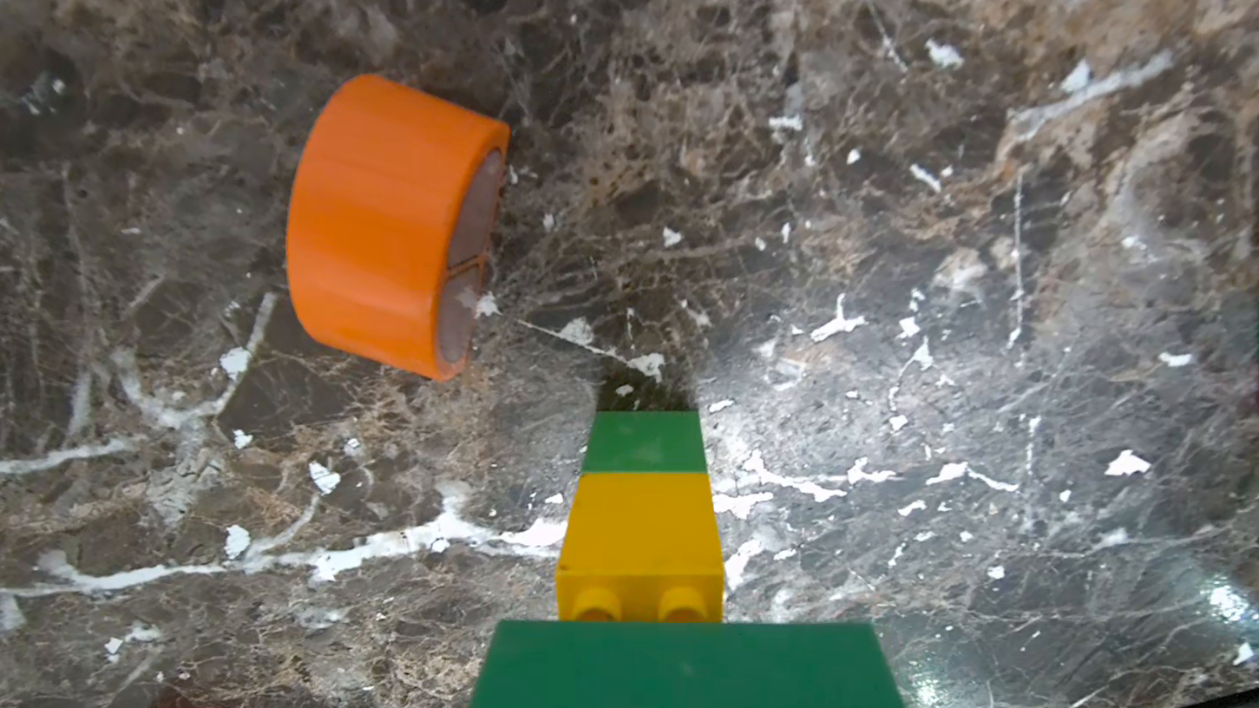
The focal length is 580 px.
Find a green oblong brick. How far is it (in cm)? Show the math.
Position in the image: (637, 441)
Edge pixels: (588, 442), (703, 441)
Size in the image = √((703 - 588)² + (442 - 441)²) = 115 px
True size ≈ 3.1 cm
Depth = focal length · true size / size in the image = 580 · 3.1 / 115 = 15.6 cm
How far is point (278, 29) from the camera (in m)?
0.140
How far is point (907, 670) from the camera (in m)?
0.219
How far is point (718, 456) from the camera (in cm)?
18.4
